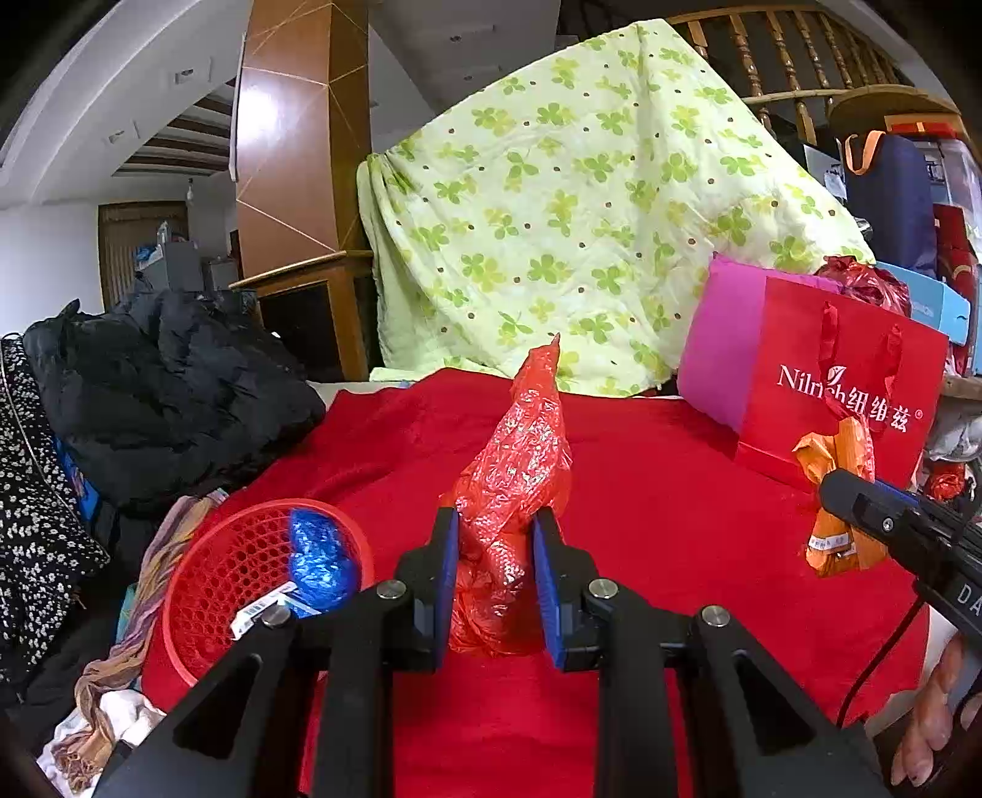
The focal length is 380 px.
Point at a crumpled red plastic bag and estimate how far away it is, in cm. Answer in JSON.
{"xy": [516, 467], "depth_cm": 11.0}
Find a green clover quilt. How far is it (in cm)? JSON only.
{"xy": [583, 215], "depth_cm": 101.7}
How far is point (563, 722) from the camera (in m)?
0.257
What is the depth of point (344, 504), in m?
0.588
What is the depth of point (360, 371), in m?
1.106
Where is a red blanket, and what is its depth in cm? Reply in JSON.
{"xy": [645, 491], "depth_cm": 55.1}
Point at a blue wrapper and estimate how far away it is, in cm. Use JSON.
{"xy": [320, 553], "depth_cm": 31.2}
